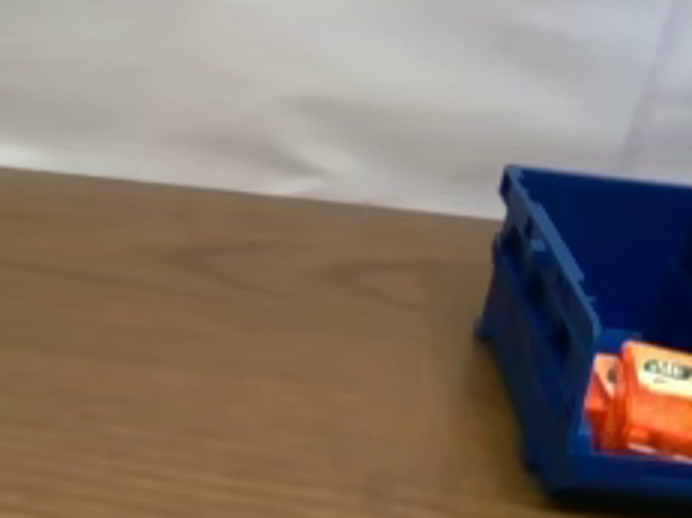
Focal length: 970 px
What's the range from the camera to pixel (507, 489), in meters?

0.400 m

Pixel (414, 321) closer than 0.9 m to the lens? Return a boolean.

true

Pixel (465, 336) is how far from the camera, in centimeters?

50.4 cm

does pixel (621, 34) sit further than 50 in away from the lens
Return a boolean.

false

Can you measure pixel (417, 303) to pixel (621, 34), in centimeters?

18.6 cm

